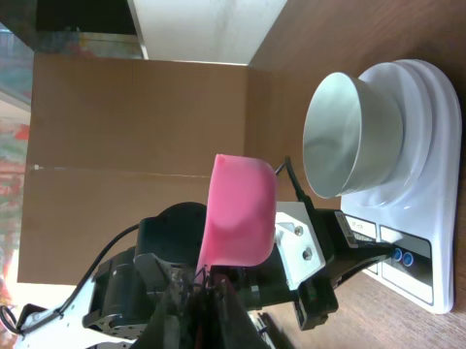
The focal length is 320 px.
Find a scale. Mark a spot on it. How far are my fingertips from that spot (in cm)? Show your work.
Where the fingertips would meet: pixel (206, 289), depth ≈ 9.5 cm
Scale: pixel (400, 213), depth ≈ 28.8 cm
Ahead = object depth - fingertip depth = 28.8 - 9.5 = 19.3 cm
Right of the fingertips ≈ 17.8 cm
Down from the fingertips ≈ 0.2 cm
Total distance = √(ahead² + right² + down²) = √(19.3² + 17.8² + 0.2²) = 26.3 cm
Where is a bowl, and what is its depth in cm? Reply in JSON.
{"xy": [349, 130], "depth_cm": 34.6}
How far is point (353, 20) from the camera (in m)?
0.428
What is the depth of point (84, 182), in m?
1.105
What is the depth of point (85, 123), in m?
1.108
